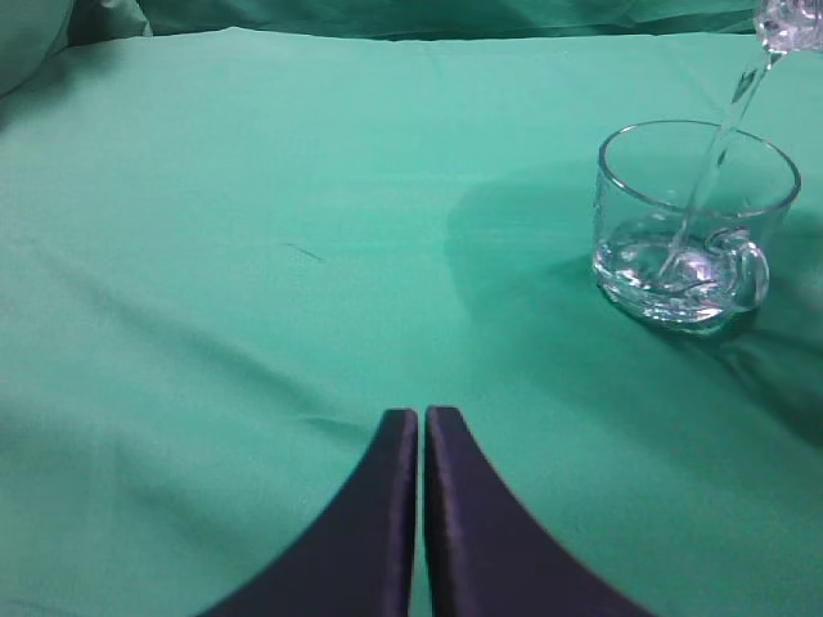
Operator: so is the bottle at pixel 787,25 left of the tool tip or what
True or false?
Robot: False
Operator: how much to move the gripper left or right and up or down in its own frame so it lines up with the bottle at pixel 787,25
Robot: The gripper should go 139 mm right and 79 mm up.
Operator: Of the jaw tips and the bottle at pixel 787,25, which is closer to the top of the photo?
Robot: The bottle at pixel 787,25 is nearer the top of the photo than the jaw tips.
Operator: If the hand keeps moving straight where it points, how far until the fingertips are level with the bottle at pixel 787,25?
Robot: Still 160 mm.
